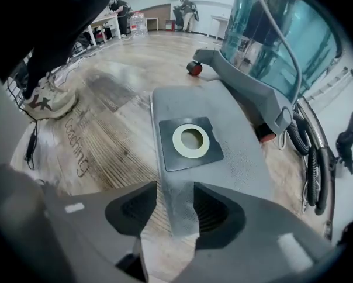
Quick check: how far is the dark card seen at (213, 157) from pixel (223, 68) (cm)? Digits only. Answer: 24.5
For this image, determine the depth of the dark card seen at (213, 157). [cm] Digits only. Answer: 14.5
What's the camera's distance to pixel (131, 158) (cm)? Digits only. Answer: 14.4
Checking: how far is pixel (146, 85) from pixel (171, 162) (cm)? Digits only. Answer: 23.4
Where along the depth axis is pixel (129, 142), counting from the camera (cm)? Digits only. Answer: 15.6
